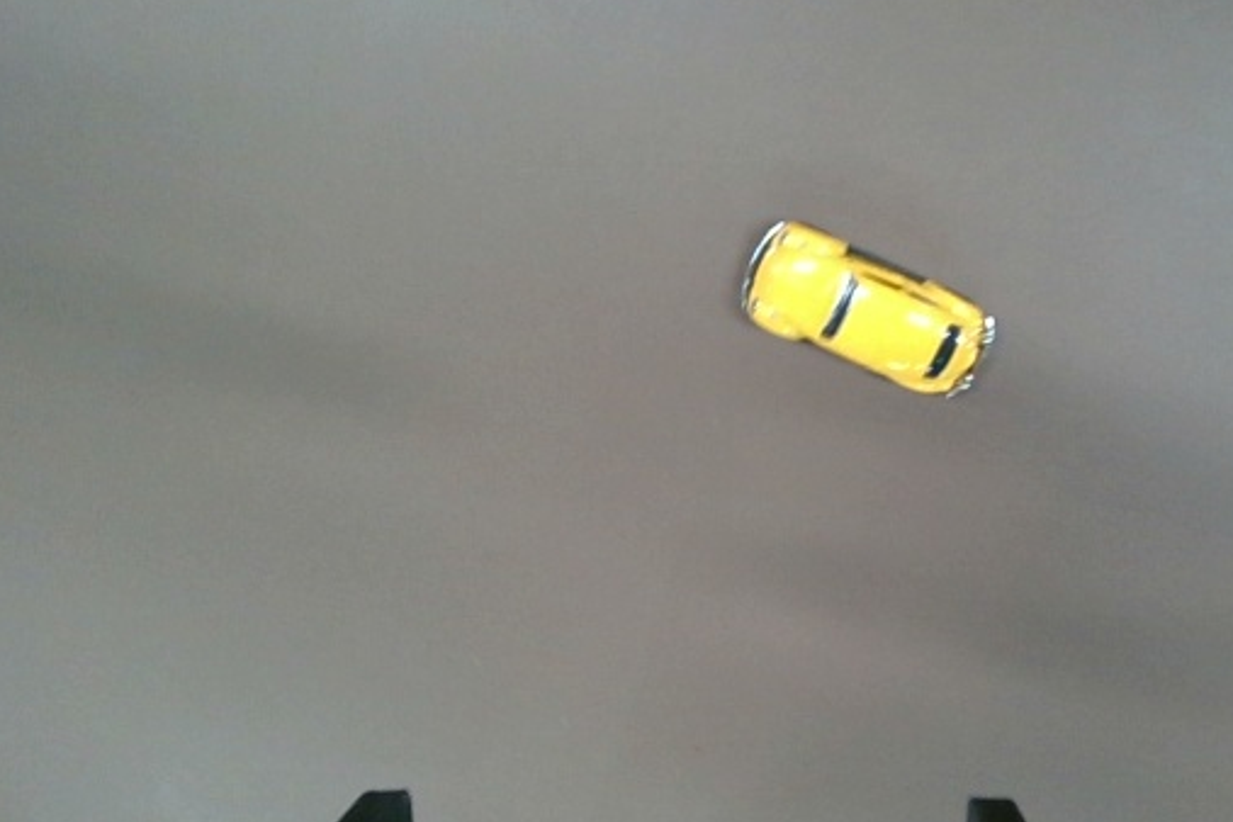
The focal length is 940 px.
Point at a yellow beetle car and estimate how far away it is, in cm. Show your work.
Location: (820, 290)
Edge pixels: (750, 261), (976, 363)
Size in the image = √((976 − 750)² + (363 − 261)²) = 248 px
Physical size ≈ 11.1 cm
Distance = focal length × physical size ÷ size in the image = 940 × 11.1 ÷ 248 = 42.1 cm
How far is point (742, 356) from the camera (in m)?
0.440
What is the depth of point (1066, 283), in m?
0.426
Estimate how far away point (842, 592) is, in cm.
48.1
